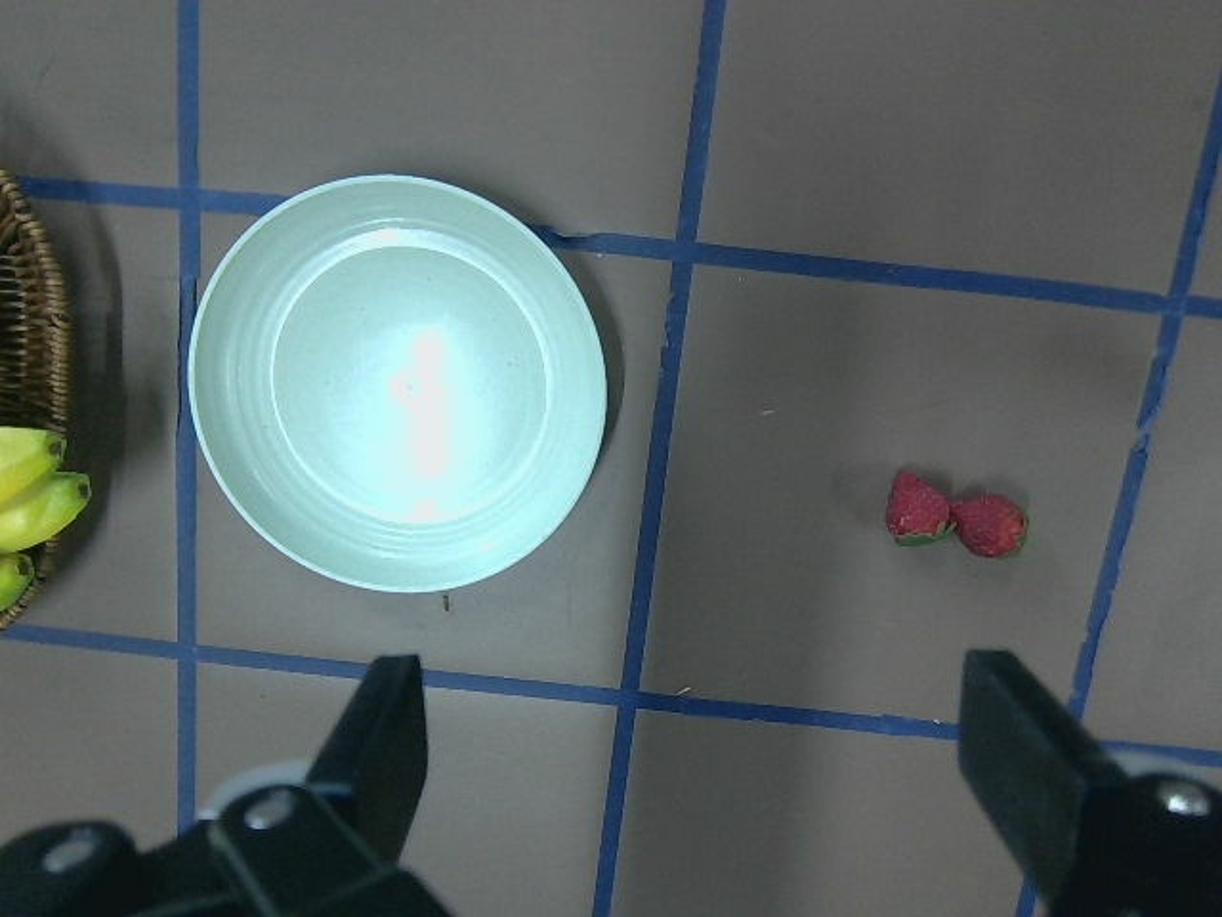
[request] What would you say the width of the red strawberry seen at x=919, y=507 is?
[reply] 1.1 in
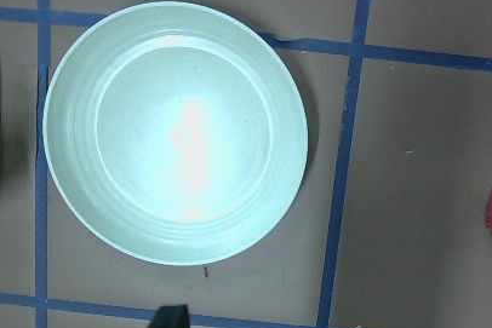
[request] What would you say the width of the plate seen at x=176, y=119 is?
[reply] 7.8 in
